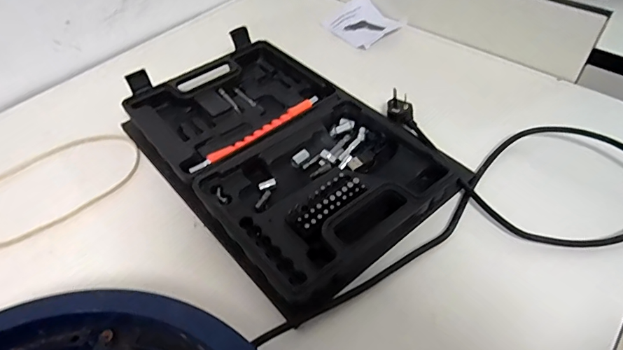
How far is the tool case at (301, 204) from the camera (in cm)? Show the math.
Endpoints: (141, 70), (339, 304)
Real size ≈ 34.5 cm
Size in the image = √((339 - 141)² + (304 - 70)²) = 307 px
Focal length ≈ 430 px
Depth = focal length · real size / size in the image = 430 · 34.5 / 307 = 48.3 cm
